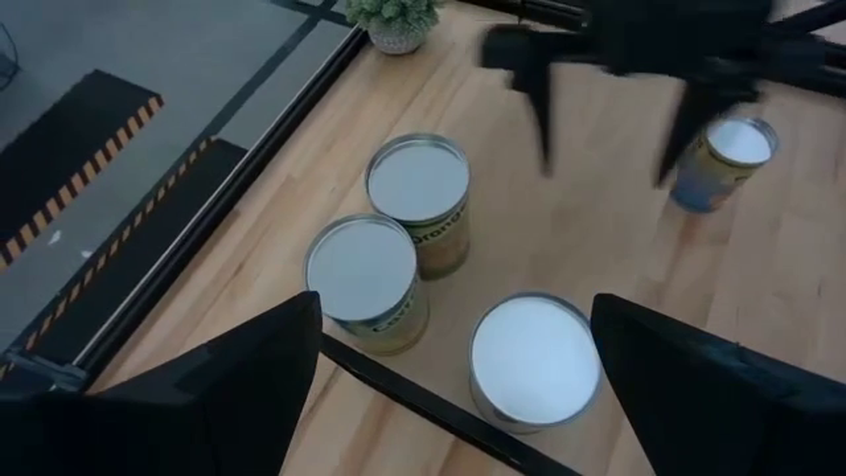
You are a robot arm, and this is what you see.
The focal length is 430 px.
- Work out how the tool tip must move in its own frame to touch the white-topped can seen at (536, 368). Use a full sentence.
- It's 0.046 m to the right, 0.079 m down and 0.086 m forward in the gripper's frame.
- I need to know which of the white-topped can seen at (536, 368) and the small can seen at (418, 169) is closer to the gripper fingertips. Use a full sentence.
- Of the white-topped can seen at (536, 368) and the small can seen at (418, 169), the fingers are closer to the white-topped can.
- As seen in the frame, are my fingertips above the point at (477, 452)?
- Yes.
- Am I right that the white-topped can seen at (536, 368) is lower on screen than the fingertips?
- Yes.
